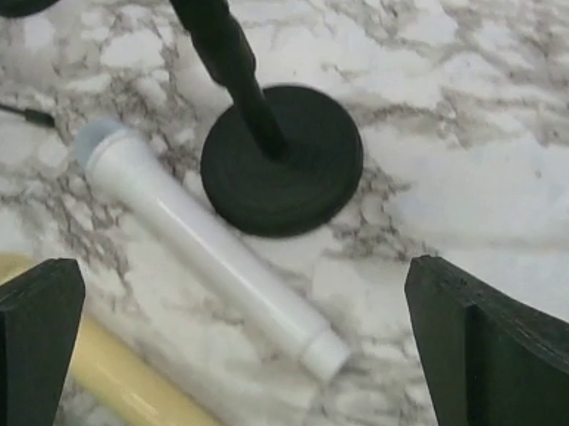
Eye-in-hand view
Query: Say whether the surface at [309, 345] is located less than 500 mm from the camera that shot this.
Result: yes
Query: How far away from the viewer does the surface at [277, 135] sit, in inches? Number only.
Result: 14.0
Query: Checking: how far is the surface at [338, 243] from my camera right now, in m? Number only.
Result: 0.365
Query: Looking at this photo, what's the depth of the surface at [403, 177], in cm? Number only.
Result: 37.0
